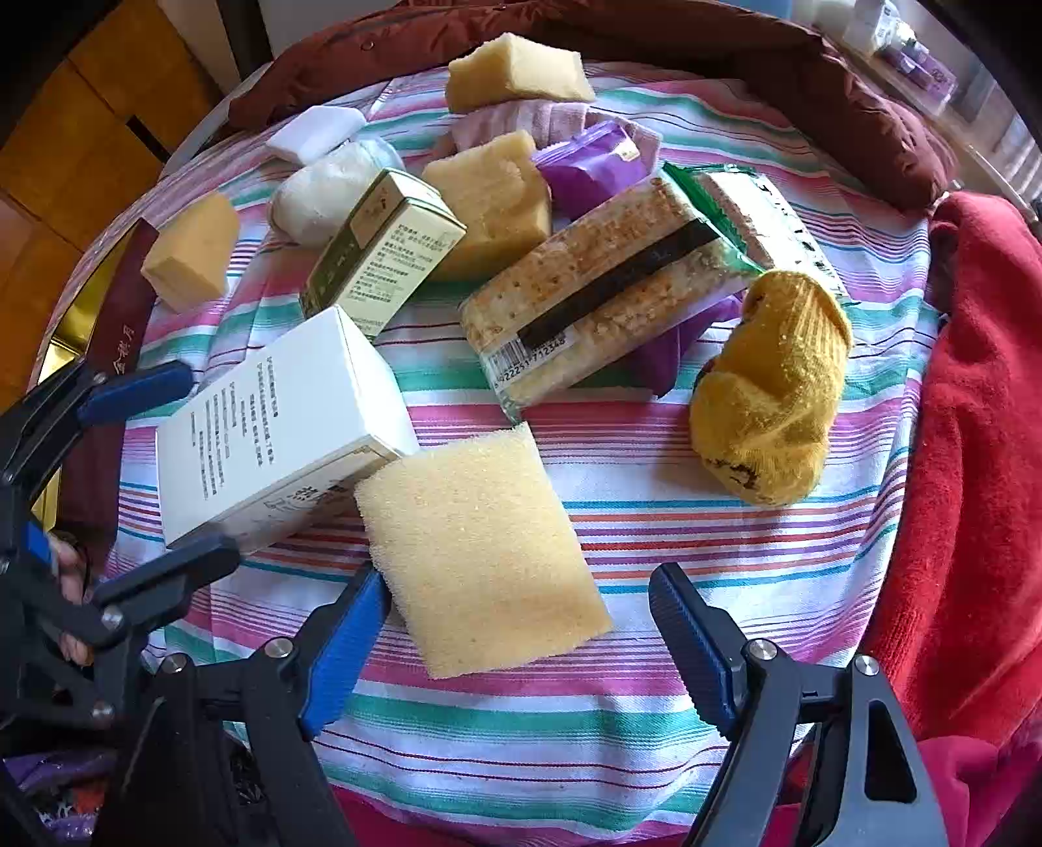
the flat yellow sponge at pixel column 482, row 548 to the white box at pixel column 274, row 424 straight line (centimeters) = 7
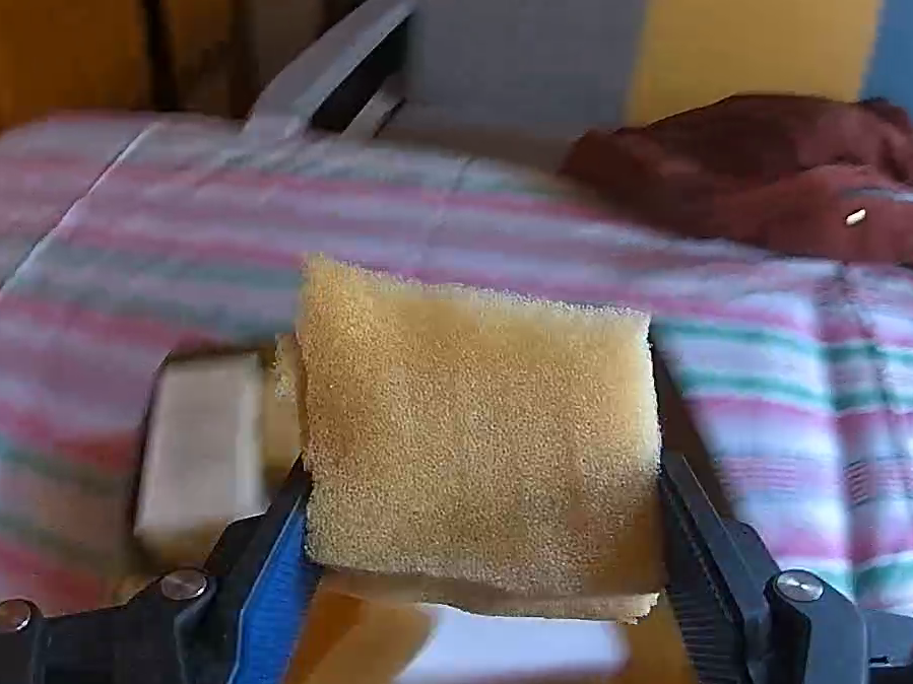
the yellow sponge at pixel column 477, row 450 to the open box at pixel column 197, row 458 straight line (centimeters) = 20
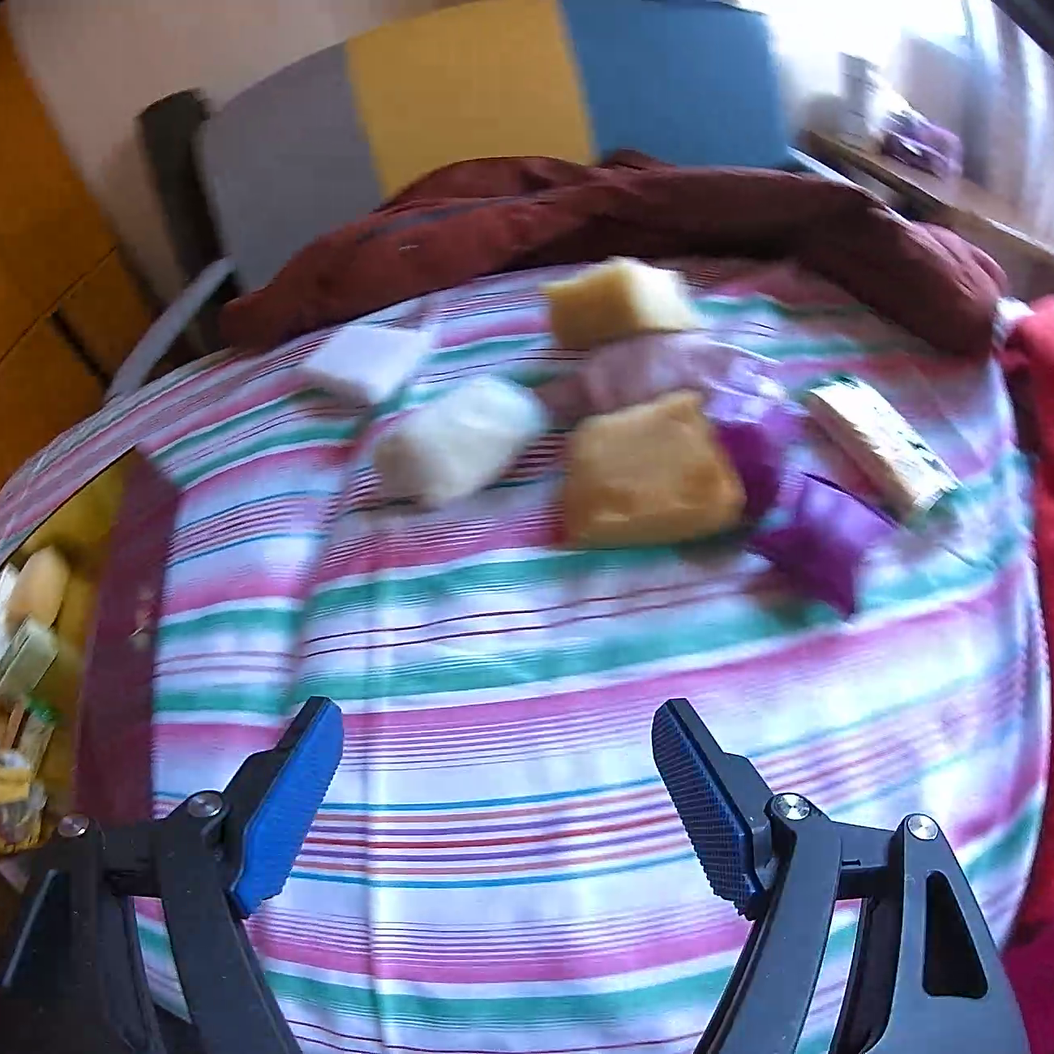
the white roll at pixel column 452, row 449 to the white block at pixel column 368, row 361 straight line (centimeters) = 13
